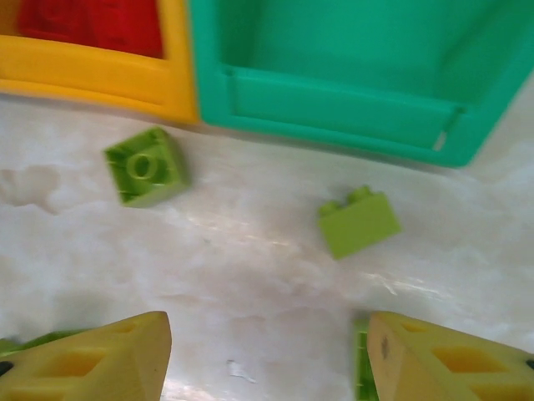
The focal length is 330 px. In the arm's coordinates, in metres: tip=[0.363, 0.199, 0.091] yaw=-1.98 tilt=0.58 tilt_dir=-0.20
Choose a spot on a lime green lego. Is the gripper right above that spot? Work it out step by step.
Lime green lego: pixel (351, 227)
Going straight down, the gripper lands at: (288, 288)
Offset right in the image ≈ 0.029 m
Offset up in the image ≈ 0.030 m
Image right, in the arm's axes = (cos(yaw), sin(yaw)) = (cos(-1.98), sin(-1.98)) = (-0.398, -0.917)
Image up, in the arm's axes = (-sin(yaw), cos(yaw)) = (0.917, -0.398)
Move = offset right × image right + offset up × image up = 0.029 × (-0.398, -0.917) + 0.030 × (0.917, -0.398) = (0.016, -0.039) m
Goal = tip + move = (0.363, 0.199) + (0.016, -0.039) = (0.379, 0.160) m
Length of the move = √(0.016² + (-0.039)²) = 0.042 m
Lined up (within 0.02 m)? 0.042 ≥ 0.02, so no
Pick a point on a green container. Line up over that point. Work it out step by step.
Green container: pixel (406, 78)
Going straight down, the gripper lands at: (288, 288)
Offset right in the image ≈ 0.064 m
Offset up in the image ≈ 0.108 m
Image right, in the arm's axes = (cos(yaw), sin(yaw)) = (cos(-1.98), sin(-1.98)) = (-0.398, -0.917)
Image up, in the arm's axes = (-sin(yaw), cos(yaw)) = (0.917, -0.398)
Move = offset right × image right + offset up × image up = 0.064 × (-0.398, -0.917) + 0.108 × (0.917, -0.398) = (0.074, -0.102) m
Goal = tip + move = (0.363, 0.199) + (0.074, -0.102) = (0.437, 0.097) m
Length of the move = √(0.074² + (-0.102)²) = 0.126 m
Lined up before the move (within 0.02 m)? 0.126 ≥ 0.02, so no
